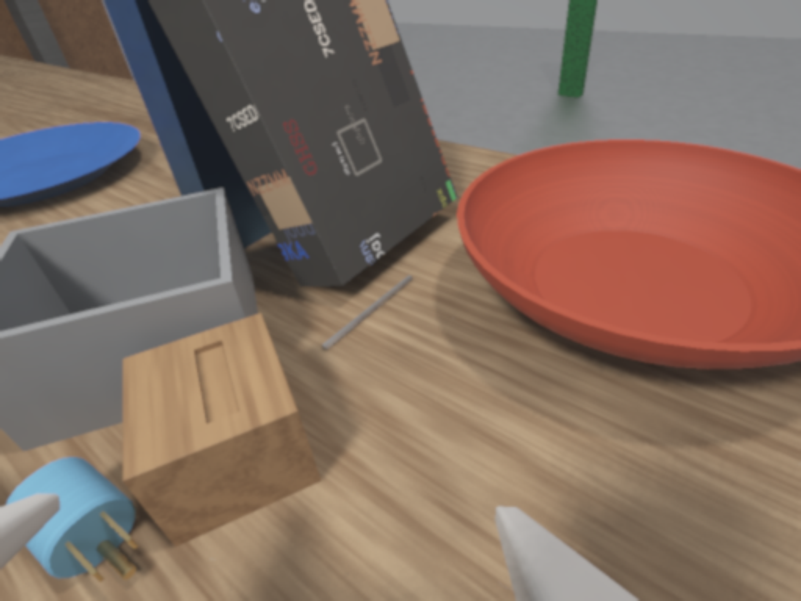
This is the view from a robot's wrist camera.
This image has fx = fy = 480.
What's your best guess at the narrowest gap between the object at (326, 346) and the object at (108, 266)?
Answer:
3.1 centimetres
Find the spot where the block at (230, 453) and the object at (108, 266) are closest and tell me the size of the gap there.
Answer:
0.5 centimetres
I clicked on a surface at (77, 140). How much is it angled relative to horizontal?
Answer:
25°
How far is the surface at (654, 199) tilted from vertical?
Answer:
52°
